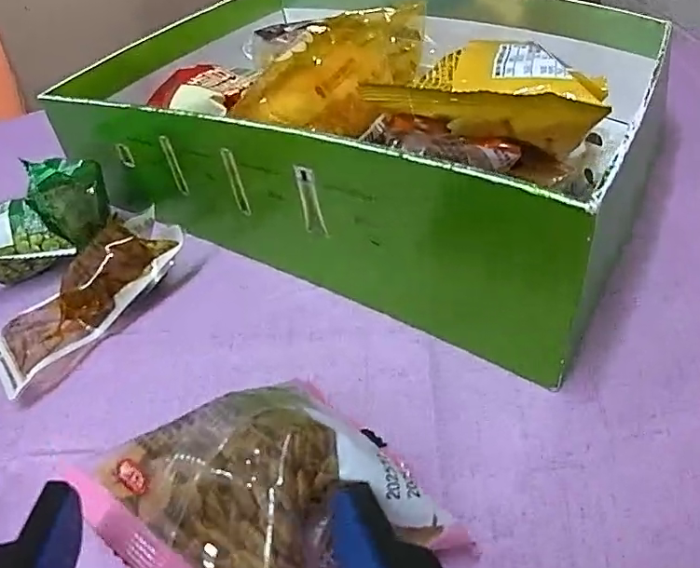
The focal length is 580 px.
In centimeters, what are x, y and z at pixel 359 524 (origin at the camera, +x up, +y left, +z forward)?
(-4.4, -0.3, 10.0)

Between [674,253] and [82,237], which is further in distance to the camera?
[82,237]

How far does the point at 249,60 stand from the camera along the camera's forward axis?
38.4 cm

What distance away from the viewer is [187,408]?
18.3 centimetres

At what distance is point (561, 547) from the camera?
13.6 centimetres

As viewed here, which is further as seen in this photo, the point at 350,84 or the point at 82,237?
the point at 82,237

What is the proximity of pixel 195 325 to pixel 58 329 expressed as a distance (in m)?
0.055

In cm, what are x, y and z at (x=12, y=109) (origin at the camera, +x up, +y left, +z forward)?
(29.7, 51.4, 76.8)

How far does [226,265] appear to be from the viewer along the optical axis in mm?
239

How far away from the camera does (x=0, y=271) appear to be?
0.234 m

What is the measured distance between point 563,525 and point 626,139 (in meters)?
0.109

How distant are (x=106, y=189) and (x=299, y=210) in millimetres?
115

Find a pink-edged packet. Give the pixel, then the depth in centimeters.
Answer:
(249, 501), 11.4 centimeters

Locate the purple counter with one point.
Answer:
(696,510)

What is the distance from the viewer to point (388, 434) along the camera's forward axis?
6.66 inches

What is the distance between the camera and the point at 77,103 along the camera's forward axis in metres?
0.242

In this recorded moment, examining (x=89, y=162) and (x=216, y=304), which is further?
(x=89, y=162)

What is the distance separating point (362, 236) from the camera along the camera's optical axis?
187 millimetres

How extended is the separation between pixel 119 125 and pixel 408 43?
5.10 inches
